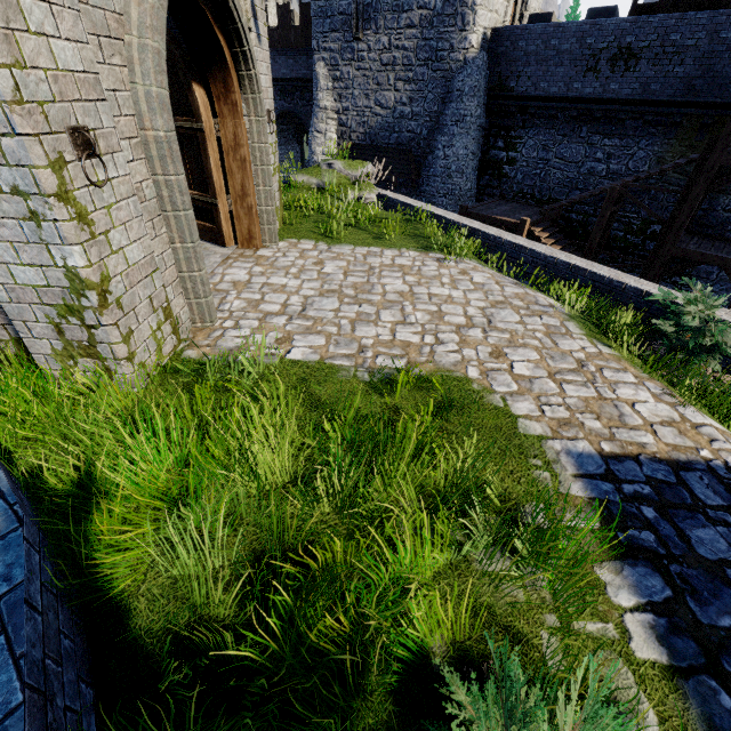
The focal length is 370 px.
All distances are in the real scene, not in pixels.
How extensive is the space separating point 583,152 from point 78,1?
20600mm

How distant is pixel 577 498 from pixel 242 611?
2.69 m

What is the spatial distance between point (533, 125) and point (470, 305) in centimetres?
1801

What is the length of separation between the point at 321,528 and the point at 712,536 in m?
2.99

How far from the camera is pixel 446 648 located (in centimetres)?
201

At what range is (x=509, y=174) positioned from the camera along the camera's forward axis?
20.0m

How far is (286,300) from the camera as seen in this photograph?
5688mm

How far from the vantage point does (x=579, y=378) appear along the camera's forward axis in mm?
4363

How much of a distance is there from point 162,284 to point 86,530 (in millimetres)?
2627

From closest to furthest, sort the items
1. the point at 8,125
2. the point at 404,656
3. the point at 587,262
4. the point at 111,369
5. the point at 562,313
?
the point at 404,656, the point at 8,125, the point at 111,369, the point at 562,313, the point at 587,262

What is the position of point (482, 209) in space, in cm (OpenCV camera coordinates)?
(555, -739, 1733)

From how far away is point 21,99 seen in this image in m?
2.41

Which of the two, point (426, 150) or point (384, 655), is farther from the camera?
point (426, 150)

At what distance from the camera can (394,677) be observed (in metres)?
2.04

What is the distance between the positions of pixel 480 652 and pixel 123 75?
17.6 feet

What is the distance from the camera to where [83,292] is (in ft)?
10.4

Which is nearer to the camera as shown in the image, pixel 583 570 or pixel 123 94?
pixel 583 570

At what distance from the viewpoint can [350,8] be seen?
18969 mm

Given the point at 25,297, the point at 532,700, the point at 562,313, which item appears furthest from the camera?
the point at 562,313

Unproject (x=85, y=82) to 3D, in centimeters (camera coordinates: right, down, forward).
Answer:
(-222, -224, 290)

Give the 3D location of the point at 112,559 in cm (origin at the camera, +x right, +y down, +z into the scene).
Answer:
(-158, 121, 228)

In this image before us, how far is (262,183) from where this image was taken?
6984mm

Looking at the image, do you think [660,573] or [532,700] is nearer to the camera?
[532,700]
